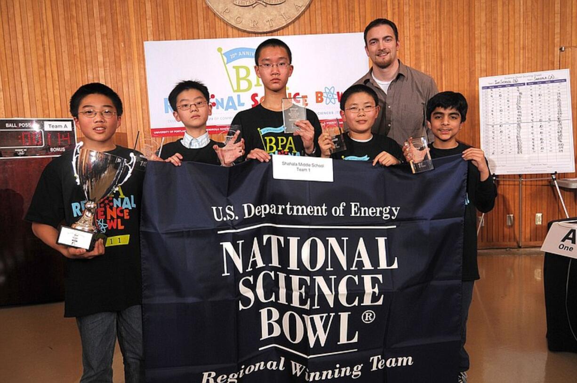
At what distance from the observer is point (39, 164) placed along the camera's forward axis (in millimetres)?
3809

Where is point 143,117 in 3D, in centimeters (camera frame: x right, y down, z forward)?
(-164, -83, 469)

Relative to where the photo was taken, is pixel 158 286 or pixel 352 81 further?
pixel 352 81

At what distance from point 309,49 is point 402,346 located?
3654 mm

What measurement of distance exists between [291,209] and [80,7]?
13.5 feet

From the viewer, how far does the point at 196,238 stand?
65.6 inches

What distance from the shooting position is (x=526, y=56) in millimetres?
4875

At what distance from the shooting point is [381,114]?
2814 millimetres

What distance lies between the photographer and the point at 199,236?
1.67 metres

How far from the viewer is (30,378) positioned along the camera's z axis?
2.55m

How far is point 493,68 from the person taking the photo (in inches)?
192

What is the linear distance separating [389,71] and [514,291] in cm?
232

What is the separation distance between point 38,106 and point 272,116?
11.5 feet

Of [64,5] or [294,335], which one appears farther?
[64,5]

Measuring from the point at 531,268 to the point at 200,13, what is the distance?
448 cm

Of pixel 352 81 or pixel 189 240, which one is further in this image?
pixel 352 81

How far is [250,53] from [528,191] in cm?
366

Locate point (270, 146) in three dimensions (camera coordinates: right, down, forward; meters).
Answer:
(-0.09, -0.24, 2.18)

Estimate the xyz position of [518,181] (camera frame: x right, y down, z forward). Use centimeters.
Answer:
(274, -11, 496)

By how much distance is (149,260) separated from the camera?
65.7 inches

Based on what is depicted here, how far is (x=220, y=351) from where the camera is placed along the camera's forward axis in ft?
5.47
